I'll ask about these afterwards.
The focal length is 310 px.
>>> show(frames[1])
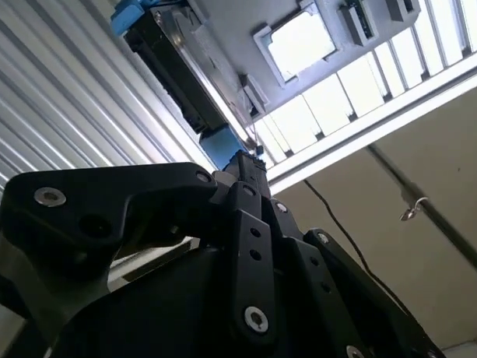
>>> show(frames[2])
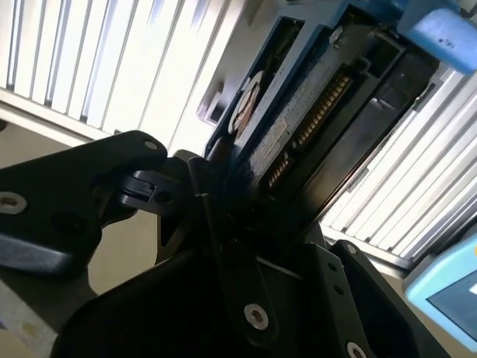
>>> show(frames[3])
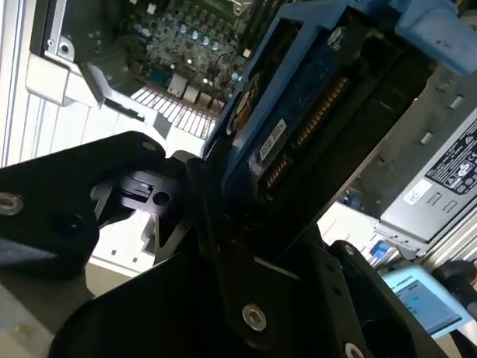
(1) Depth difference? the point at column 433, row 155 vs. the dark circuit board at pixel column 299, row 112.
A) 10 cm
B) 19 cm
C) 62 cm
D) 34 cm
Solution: B
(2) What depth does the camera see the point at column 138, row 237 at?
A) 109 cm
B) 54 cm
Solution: B
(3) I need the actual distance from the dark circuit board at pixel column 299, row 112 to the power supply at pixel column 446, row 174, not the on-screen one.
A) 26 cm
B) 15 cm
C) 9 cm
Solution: A
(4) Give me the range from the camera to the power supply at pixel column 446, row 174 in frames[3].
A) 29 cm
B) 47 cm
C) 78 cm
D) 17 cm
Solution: A
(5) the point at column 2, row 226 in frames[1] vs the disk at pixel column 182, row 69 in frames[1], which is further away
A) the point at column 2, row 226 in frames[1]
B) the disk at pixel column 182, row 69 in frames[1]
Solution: B
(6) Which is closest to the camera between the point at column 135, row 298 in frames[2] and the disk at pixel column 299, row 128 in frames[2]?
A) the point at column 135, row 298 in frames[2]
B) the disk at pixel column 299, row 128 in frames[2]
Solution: A
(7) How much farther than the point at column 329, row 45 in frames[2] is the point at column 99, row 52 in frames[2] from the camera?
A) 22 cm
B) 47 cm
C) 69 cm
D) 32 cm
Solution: A
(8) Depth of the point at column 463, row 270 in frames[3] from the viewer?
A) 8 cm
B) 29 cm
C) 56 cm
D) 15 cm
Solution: C
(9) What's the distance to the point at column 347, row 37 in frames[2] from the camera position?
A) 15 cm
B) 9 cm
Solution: B
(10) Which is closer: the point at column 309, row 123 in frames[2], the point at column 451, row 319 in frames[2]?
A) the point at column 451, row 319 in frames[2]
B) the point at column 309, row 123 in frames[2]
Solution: B
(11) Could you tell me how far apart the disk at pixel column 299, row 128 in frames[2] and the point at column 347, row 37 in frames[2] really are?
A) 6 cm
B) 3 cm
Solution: B
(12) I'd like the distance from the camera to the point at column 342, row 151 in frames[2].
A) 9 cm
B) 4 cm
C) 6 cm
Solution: A
